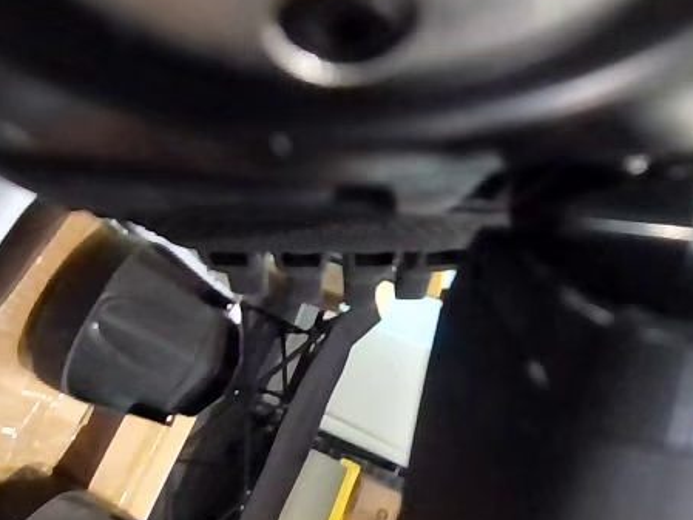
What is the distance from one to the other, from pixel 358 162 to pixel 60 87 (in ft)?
0.095

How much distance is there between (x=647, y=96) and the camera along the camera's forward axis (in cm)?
4.5

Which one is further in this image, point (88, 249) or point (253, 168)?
point (88, 249)

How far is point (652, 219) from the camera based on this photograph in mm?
49

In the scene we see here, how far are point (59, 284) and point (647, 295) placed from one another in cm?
38.8

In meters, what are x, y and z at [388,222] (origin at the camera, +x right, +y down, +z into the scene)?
(0.006, -0.004, 0.063)

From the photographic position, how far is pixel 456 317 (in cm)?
5.9

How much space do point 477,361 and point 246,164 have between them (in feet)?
0.112

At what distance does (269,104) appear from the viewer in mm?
47

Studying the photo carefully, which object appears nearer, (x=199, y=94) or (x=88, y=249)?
(x=199, y=94)

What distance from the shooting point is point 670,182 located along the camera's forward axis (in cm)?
5.0

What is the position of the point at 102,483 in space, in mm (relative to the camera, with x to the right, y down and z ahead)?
(-262, 242, 478)

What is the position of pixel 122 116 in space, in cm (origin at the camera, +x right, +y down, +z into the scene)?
(-2.1, -1.4, 4.8)

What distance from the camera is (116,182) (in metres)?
0.055

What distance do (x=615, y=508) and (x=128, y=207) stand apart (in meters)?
0.062

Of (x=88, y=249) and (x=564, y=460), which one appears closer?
(x=564, y=460)

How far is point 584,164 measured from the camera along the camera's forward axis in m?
0.050

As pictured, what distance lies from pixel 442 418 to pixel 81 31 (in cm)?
5.6

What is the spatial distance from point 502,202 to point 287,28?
0.029 meters

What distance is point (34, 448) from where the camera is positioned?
38.6 cm

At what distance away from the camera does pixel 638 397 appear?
0.134ft
